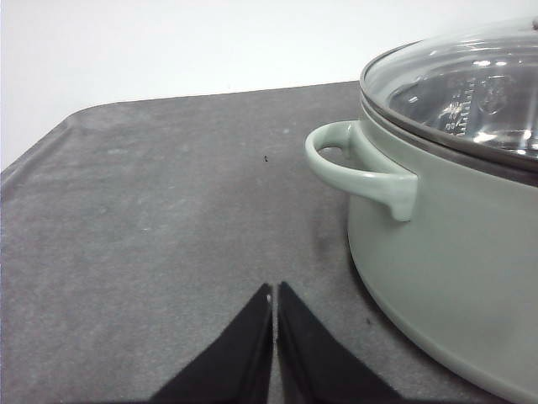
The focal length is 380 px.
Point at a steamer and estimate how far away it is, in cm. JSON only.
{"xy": [454, 252], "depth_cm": 16.9}
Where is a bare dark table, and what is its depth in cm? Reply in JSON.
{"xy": [150, 219], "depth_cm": 38.6}
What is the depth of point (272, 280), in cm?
30.0
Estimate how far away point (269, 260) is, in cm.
31.9
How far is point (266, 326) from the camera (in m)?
0.099
